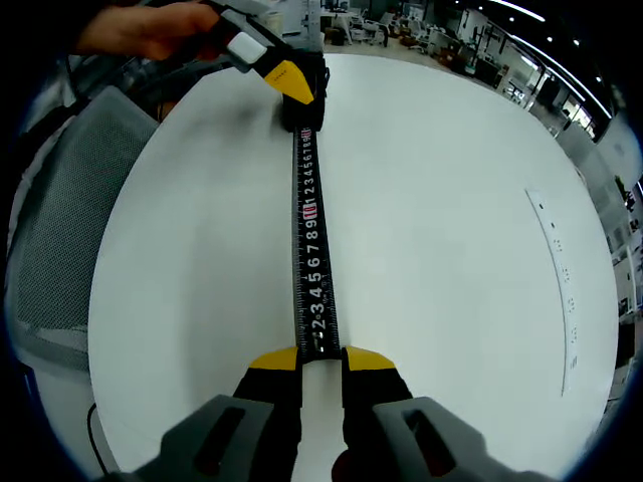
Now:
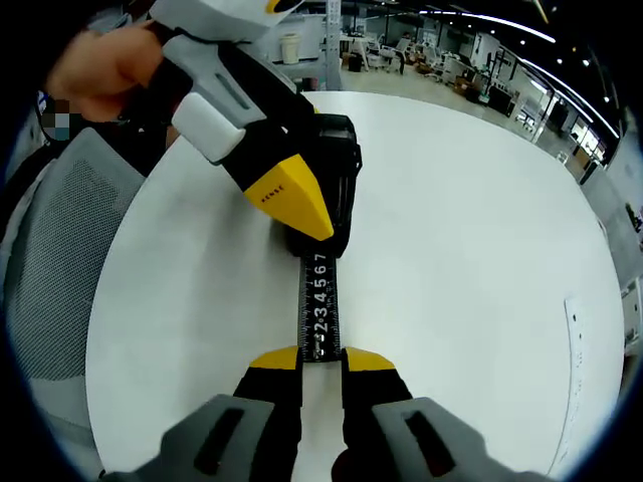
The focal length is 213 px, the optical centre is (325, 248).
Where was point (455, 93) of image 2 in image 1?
[440, 64]
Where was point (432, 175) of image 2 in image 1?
[390, 97]
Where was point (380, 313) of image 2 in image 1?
[349, 158]
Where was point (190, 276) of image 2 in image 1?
[209, 157]
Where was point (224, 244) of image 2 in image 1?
[236, 136]
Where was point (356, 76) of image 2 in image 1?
[338, 49]
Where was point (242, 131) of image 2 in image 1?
[266, 48]
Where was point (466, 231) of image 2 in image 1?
[416, 125]
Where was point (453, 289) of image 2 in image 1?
[405, 151]
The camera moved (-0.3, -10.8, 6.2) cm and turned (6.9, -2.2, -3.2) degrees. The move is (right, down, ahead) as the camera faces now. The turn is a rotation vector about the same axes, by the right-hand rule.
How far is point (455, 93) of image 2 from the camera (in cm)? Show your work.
Match in image 1: (440, 64)
Lens distortion: too large to triangulate
Depth ≈ 275.8 cm
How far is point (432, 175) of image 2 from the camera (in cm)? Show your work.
Match in image 1: (390, 97)
Lens distortion: too large to triangulate
Depth ≈ 21.5 cm
